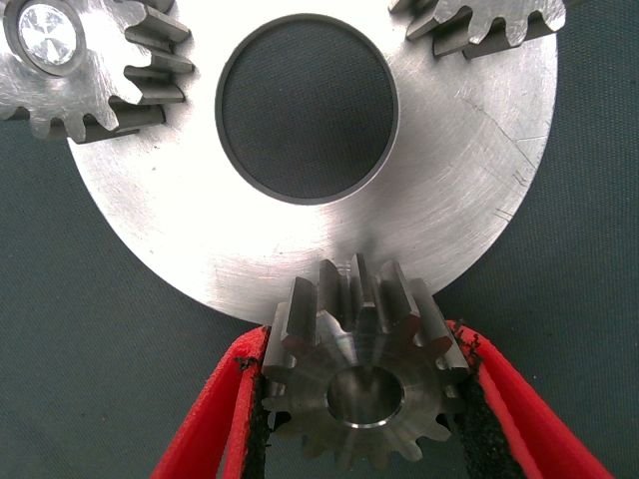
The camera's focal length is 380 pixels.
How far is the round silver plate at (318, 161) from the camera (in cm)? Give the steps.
Real size ≈ 13.3 cm
Opposite edges: (77, 161), (539, 161)
Size in the image = 539 - 77 = 462 px
Distance from the camera = focal length * real size / size in the image = 380 * 13.3 / 462 = 10.9 cm
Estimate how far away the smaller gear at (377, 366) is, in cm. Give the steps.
Real size ≈ 3.9 cm
Opposite edges: (269, 345), (457, 383)
Size in the image = sqrt((457 - 269)^2 + (383 - 345)^2) = 192 px
Distance from the camera = focal length * real size / size in the image = 380 * 3.9 / 192 = 7.7 cm
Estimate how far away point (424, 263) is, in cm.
12.1
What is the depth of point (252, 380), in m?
0.07
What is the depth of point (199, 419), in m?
0.07
